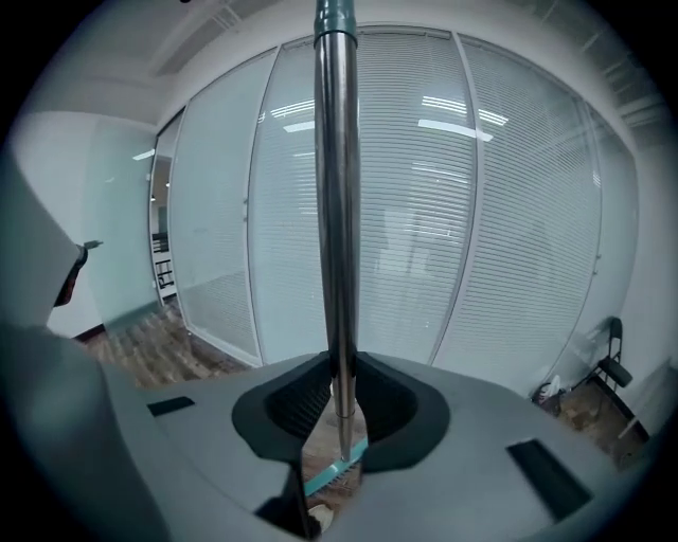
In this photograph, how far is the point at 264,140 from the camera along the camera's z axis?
62.3 centimetres

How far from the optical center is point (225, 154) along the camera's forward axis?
680 mm

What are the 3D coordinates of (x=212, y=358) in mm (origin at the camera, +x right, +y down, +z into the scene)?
(-1005, 654, 942)

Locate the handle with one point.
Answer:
[337, 211]

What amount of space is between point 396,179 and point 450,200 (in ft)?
0.728

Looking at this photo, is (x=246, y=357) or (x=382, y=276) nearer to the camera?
(x=382, y=276)

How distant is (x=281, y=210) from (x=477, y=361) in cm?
124.8

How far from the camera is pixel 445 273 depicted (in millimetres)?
581

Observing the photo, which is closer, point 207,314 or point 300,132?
point 300,132

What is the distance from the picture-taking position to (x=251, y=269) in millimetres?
812

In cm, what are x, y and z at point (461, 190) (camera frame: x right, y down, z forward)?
(45.0, -31.8, 48.5)

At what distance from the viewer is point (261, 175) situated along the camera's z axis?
67.3cm

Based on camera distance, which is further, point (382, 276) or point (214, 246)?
point (214, 246)

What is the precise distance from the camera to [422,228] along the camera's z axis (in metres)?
0.565

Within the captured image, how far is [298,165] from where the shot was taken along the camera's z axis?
622 millimetres

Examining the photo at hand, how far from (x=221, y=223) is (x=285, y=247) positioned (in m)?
0.474

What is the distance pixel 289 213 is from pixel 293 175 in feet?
0.578

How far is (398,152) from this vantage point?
0.513m
